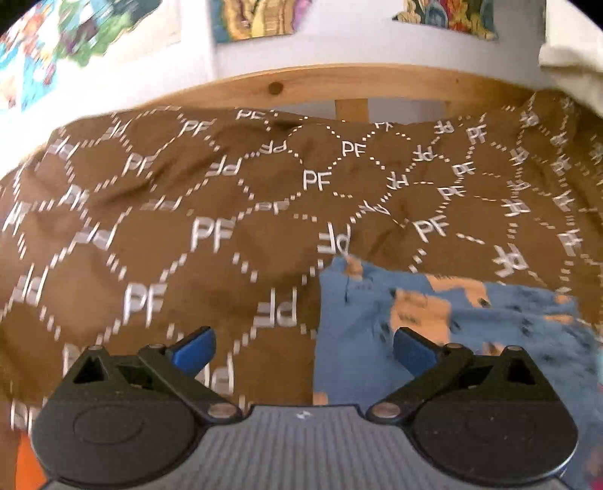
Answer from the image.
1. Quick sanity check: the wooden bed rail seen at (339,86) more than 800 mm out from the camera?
nope
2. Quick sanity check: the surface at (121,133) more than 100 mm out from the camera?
yep
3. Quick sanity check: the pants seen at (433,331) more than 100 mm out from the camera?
yep
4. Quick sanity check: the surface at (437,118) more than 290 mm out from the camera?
yep
